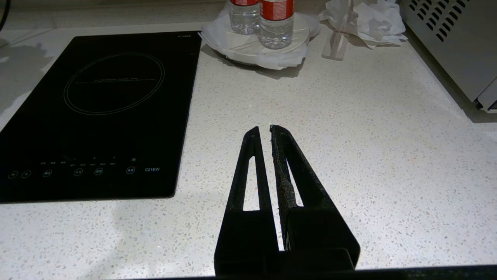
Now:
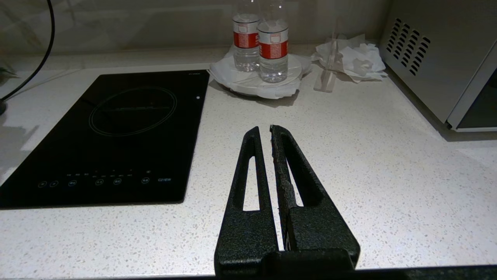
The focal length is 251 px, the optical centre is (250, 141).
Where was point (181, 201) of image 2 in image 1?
[172, 195]
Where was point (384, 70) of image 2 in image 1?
[404, 32]
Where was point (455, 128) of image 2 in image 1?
[486, 109]
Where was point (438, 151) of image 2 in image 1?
[463, 134]
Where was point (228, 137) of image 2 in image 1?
[223, 116]
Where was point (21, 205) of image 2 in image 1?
out of view
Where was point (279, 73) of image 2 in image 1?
[283, 37]
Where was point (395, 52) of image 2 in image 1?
[421, 11]
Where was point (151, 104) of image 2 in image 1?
[135, 75]
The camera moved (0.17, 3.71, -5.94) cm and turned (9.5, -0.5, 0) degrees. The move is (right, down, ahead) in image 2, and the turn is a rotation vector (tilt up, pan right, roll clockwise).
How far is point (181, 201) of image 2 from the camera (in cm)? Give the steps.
Same point in image 1: (172, 195)
Lens distortion: small
Without the rotation = (172, 195) rotated by (-9.5, 0.5, 0) degrees = (170, 240)
Shift in y = 240 - 201 = 39 px
Pixels from centre = 240 - 141 = 99 px
Depth = (focal length × move down - pixels from centre × move ahead) / shift = (251 × 3.71 - 99 × (-5.94)) / 39 = (931.21 - (-588.06)) / 39 = 1519.27 / 39 = 39.0 cm
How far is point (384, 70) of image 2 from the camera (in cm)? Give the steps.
Same point in image 1: (404, 32)
Lens distortion: small
Without the rotation = (404, 32) rotated by (-9.5, 0.5, 0) degrees = (398, 78)
Shift in x = 398 - 384 = 14 px
Pixels from centre = 398 - 250 = 148 px
Depth = (focal length × move right - pixels from centre × move ahead) / shift = (251 × 0.17 - 148 × (-5.94)) / 14 = (42.67 - (-879.12)) / 14 = 921.79 / 14 = 65.8 cm
